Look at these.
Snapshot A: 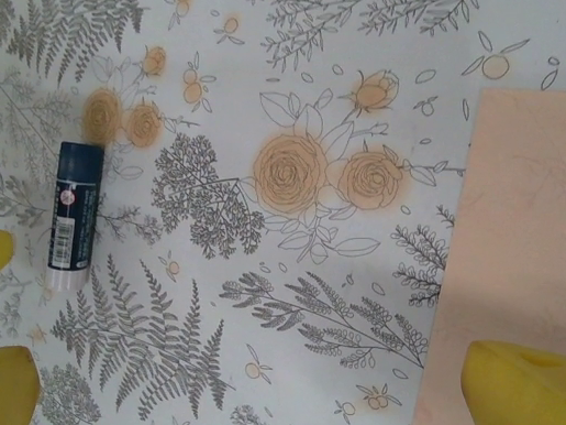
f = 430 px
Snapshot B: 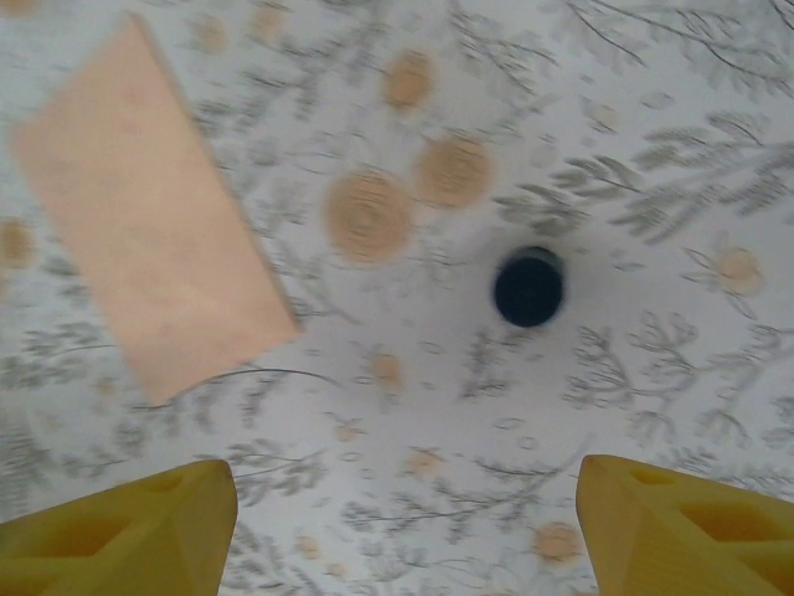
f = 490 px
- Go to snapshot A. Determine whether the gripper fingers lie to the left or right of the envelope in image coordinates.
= left
